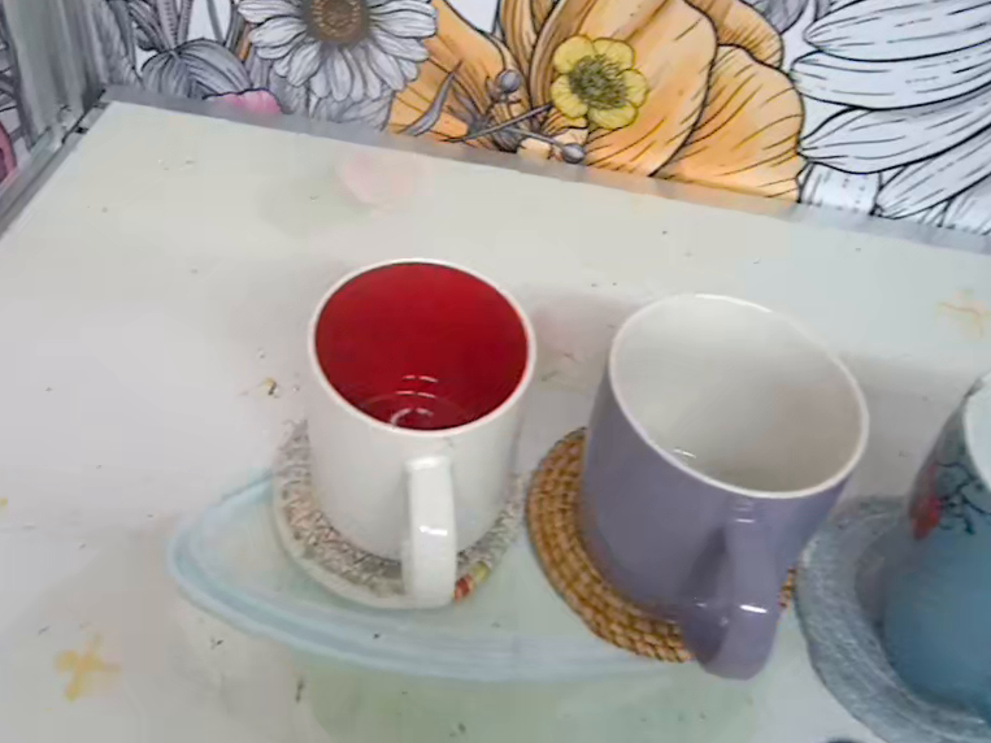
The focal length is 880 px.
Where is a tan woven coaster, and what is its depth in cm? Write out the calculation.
Position in the image: (570, 550)
Endpoints: (543, 458), (636, 655)
Apparent size = √((636 - 543)² + (655 - 458)²) = 218 px
Real size ≈ 8.4 cm
Distance = focal length × real size / apparent size = 880 × 8.4 / 218 = 33.9 cm
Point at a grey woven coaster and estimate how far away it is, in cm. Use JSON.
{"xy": [846, 618], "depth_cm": 34.0}
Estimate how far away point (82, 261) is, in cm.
47.3
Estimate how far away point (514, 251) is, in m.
0.493
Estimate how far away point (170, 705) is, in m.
0.313
